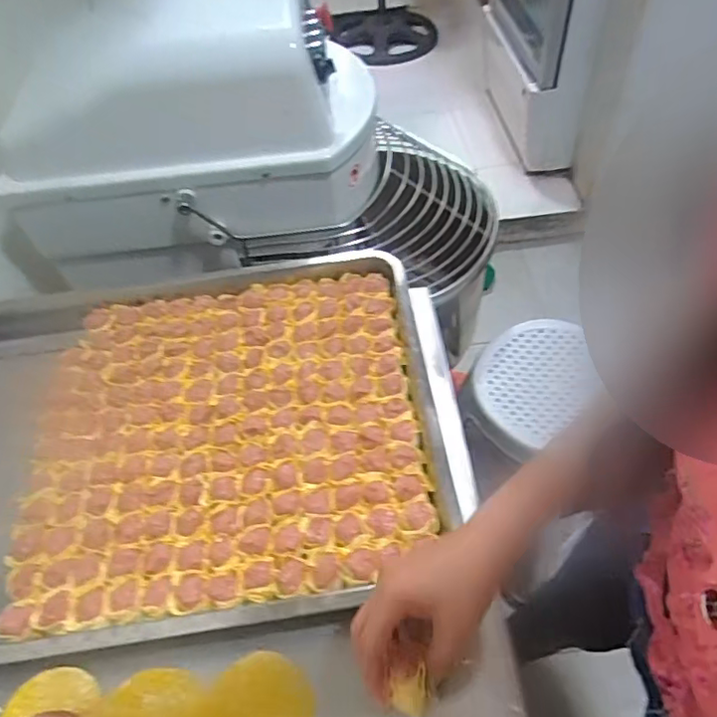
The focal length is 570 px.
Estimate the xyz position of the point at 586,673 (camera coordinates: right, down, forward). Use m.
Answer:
(0.420, 0.578, 1.065)

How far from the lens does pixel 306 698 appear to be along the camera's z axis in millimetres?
462

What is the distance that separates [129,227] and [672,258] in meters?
1.48

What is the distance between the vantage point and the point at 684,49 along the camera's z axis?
4.004 ft

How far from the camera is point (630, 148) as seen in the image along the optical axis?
142.3cm

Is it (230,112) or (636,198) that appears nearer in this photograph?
(230,112)

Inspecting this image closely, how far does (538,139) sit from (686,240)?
512 mm

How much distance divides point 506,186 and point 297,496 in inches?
60.40

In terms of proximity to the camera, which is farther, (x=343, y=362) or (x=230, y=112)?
(x=230, y=112)

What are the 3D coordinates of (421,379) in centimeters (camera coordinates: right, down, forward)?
(6.2, 2.0, 56.4)

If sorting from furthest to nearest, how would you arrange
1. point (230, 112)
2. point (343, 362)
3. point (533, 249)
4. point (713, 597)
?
point (533, 249) → point (230, 112) → point (343, 362) → point (713, 597)

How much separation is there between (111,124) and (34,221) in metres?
0.17

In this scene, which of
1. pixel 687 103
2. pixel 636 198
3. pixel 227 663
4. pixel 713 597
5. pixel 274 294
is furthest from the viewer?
pixel 636 198

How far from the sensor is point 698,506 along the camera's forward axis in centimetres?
26.4

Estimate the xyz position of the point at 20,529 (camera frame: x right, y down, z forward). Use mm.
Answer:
(-306, 154, 535)

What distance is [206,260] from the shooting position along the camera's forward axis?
2.899 feet

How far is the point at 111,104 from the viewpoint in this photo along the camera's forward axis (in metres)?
0.76

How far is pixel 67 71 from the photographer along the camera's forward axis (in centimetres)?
71.9

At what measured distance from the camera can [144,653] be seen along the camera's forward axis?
491mm

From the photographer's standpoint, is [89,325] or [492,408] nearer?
[89,325]

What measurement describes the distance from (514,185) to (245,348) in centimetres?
142.6

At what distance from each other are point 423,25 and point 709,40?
1557 millimetres

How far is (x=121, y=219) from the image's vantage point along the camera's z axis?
81.3 centimetres
